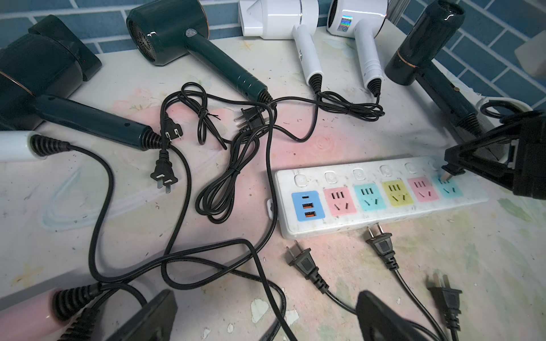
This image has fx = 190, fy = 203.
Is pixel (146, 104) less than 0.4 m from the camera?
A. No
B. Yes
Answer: B.
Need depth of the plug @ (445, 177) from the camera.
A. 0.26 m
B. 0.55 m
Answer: A.
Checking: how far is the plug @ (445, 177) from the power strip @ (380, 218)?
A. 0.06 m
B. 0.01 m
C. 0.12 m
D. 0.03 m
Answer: C.
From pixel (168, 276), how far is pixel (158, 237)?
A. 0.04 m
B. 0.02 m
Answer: A.
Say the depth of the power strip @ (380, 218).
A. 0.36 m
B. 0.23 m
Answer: B.
